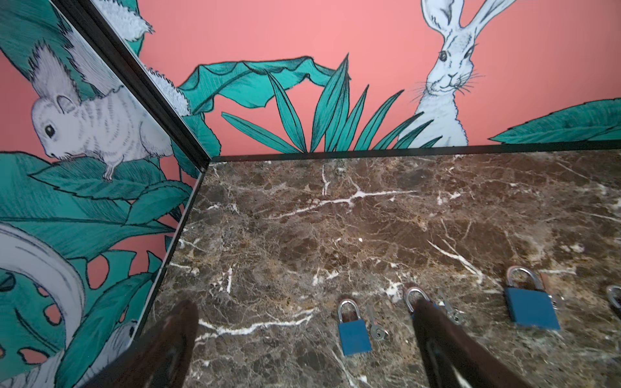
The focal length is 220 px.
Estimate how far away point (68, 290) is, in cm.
30.7
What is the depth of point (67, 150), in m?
0.309
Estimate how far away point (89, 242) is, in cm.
33.4
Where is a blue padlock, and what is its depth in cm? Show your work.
Position in the image: (531, 307)
Edge pixels: (508, 306), (548, 294)
Size in pixels = √((548 − 508)² + (306 − 294)²) = 42 px
Physical size ≈ 5.1 cm
Distance from the camera = focal length × physical size / size in pixels = 220 × 5.1 / 42 = 26.7 cm
